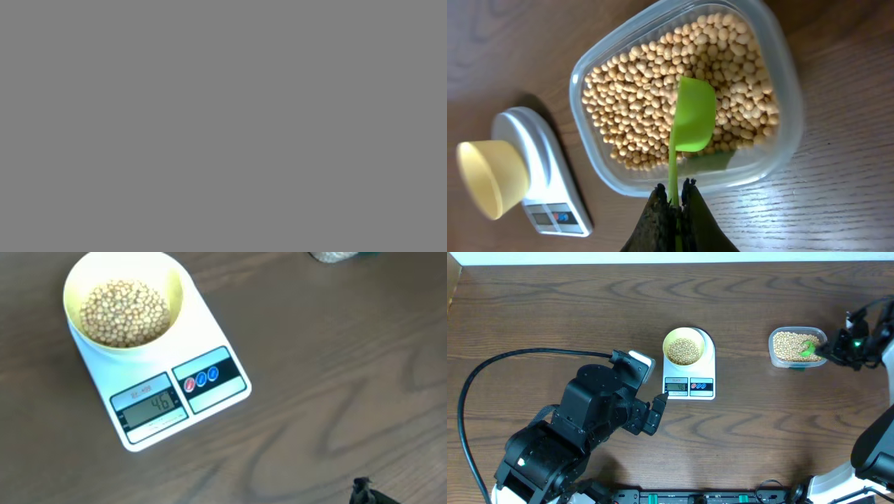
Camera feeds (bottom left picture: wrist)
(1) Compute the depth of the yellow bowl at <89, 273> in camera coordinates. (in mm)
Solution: Somewhere near 393mm.
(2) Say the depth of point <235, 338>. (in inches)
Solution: The depth is 18.7in.
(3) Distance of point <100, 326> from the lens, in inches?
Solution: 15.5in from the camera.
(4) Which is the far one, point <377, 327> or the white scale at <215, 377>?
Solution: Looks like point <377, 327>.
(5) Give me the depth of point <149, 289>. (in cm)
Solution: Maybe 42.1cm.
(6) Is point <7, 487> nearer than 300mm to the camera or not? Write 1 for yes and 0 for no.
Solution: 0
